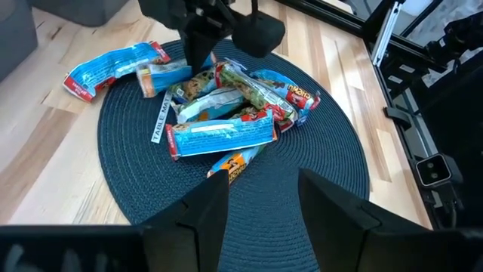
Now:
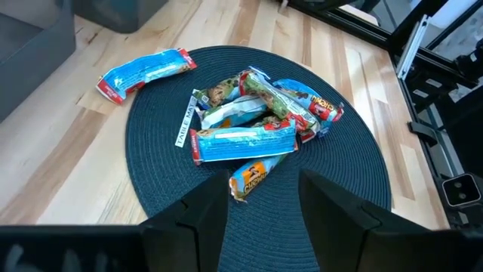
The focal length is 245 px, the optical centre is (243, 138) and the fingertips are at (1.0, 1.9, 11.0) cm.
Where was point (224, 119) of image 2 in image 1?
[201, 112]
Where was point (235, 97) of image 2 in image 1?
[211, 90]
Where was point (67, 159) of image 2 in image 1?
[35, 161]
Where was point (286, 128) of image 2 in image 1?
[263, 119]
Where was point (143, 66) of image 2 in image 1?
[113, 60]
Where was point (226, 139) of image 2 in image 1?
[203, 132]
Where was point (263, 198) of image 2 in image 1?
[243, 189]
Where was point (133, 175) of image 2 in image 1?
[107, 174]
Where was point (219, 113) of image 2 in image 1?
[195, 107]
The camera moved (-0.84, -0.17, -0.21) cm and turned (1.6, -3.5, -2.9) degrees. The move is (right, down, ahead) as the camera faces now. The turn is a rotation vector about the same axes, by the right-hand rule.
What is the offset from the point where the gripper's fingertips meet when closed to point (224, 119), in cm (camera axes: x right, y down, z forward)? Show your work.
Match in image 1: (201, 112)
Lens distortion: small
With the camera's turn undone = (201, 112) rotated by (-1.6, 3.5, 2.9) degrees = (218, 117)
Shift in x = 218 - 224 = -6 px, too small to triangulate
Depth by eye: about 29.6 cm
Right of the camera = (x - centre x) * depth / focal length = (224 - 243) * 29.6 / 245 = -2.3 cm
Down from the camera = (y - centre y) * depth / focal length = (119 - 138) * 29.6 / 245 = -2.3 cm
From the fingertips = (right, down, depth) - fingertips = (-2.3, -2.3, 29.6) - (1.0, 1.9, 11.0) = (-3.3, -4.2, 18.6) cm
Is that point where the fingertips would close? no
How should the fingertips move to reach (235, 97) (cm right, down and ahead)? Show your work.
Match in image 1: (211, 90)
Lens distortion: small
With the camera's turn undone = (211, 90) rotated by (-1.6, 3.5, 2.9) degrees = (229, 96)
Shift in x = 229 - 235 = -6 px, too small to triangulate
Depth by eye: about 33.4 cm
Right of the camera = (x - centre x) * depth / focal length = (235 - 243) * 33.4 / 245 = -1.1 cm
Down from the camera = (y - centre y) * depth / focal length = (97 - 138) * 33.4 / 245 = -5.6 cm
From the fingertips = (right, down, depth) - fingertips = (-1.1, -5.6, 33.4) - (1.0, 1.9, 11.0) = (-2.1, -7.5, 22.4) cm
Is that point where the fingertips would close? no
